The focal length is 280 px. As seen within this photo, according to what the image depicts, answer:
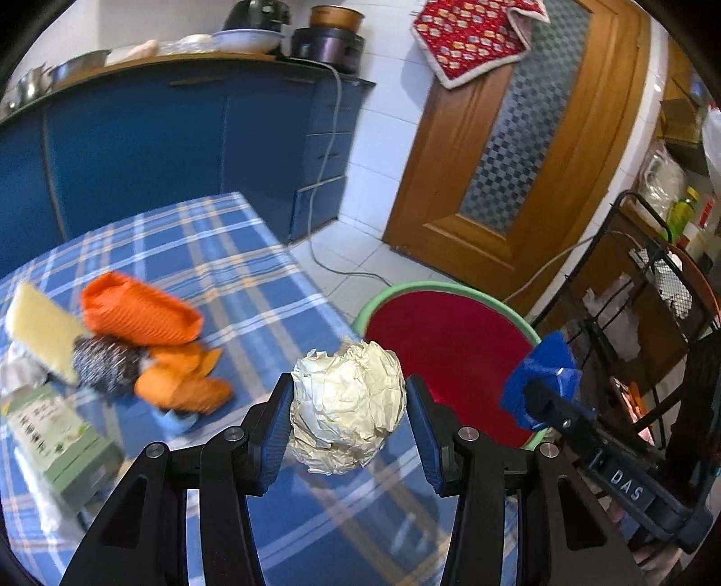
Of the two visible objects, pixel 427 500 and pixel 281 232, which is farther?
pixel 281 232

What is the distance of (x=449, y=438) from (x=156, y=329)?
0.168 metres

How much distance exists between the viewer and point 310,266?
1174mm

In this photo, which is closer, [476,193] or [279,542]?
[279,542]

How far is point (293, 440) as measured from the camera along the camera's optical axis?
106 millimetres

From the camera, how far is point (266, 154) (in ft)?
2.523

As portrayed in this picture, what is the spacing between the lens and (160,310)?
143 millimetres

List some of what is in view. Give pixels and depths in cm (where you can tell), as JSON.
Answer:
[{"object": "bin", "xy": [451, 347], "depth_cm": 40.5}, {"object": "green box", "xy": [54, 437]}, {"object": "wire rack", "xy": [654, 315]}, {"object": "table", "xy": [225, 270], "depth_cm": 25.0}, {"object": "orange cloth", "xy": [140, 311], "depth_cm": 13.1}, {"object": "steel scourer", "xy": [106, 365]}]

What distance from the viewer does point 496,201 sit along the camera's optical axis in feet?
3.353

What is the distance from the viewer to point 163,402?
123 mm

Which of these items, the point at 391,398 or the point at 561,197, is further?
the point at 561,197

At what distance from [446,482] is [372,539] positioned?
0.351 feet

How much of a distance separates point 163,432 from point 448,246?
128.5cm

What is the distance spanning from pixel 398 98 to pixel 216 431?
4.355 ft

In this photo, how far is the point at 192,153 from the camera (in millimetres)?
529

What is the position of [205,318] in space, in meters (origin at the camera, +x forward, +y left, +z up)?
(0.207, 0.123, -0.009)

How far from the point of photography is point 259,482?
0.062m

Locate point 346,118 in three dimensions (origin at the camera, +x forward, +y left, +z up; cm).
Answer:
(100.9, 3.2, 82.8)
